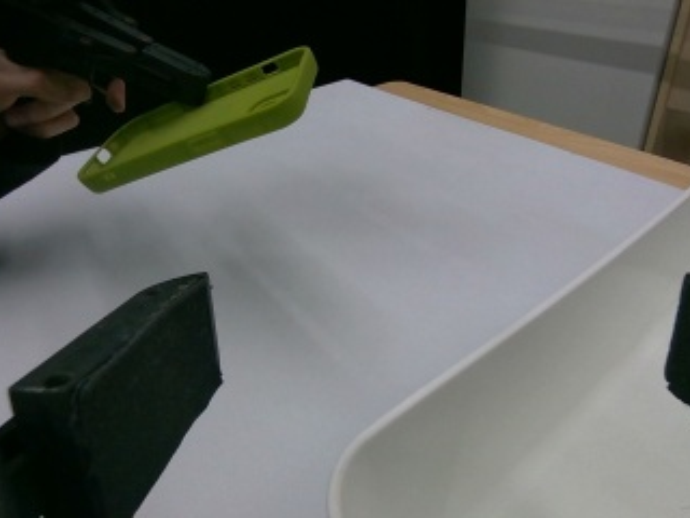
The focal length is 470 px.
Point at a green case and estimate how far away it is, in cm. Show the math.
Pixel: (236, 96)
Edge pixels: (77, 176), (314, 77)
Size in the image = √((314 - 77)² + (176 - 77)²) = 257 px
True size ≈ 15.5 cm
Distance from the camera = focal length × true size / size in the image = 470 × 15.5 / 257 = 28.3 cm
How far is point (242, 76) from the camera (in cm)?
30.0
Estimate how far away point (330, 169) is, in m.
0.476
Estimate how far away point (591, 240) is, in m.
0.347
